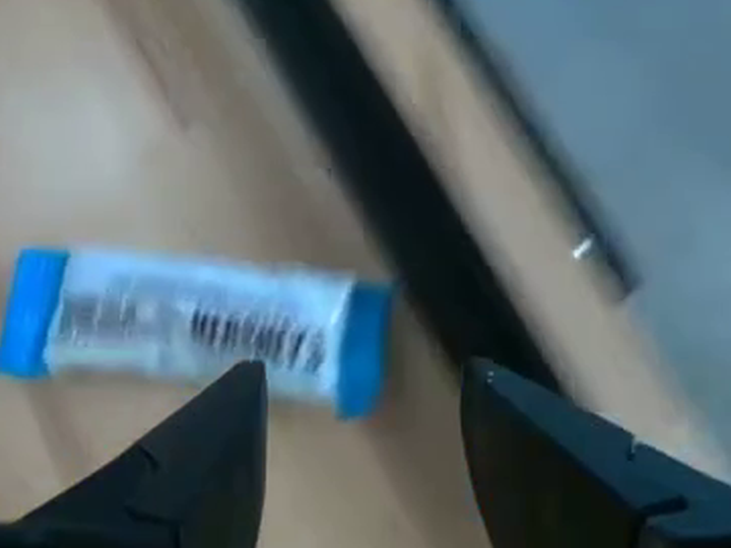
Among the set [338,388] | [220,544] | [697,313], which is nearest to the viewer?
[220,544]

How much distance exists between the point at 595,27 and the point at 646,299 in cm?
7.3

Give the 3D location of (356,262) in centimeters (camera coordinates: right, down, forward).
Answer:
(-0.3, -0.3, 16.6)

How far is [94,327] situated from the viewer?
146 millimetres

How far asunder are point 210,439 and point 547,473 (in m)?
0.04

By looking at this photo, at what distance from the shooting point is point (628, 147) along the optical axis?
175mm

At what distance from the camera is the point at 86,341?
0.15 metres

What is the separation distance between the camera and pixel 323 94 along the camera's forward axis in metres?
0.17

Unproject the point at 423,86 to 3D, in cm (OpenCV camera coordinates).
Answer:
(1.3, -4.5, 15.9)

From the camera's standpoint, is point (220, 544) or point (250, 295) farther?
point (250, 295)

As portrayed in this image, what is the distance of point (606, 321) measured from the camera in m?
0.15

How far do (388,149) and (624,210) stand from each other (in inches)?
2.47

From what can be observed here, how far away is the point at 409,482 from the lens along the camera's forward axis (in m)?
0.16

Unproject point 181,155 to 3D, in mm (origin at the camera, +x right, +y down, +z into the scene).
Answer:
(-48, -31, 170)

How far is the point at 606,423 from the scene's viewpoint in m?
0.08

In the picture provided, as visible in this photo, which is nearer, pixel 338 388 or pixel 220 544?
pixel 220 544

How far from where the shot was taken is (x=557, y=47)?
0.18 metres

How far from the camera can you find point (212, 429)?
0.251 feet

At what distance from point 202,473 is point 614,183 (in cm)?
14.0

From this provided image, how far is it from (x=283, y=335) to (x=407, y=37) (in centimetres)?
7.8

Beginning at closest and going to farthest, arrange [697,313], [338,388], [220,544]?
[220,544], [338,388], [697,313]

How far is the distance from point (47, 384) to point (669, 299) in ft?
0.51

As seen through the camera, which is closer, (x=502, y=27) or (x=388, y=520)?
(x=388, y=520)
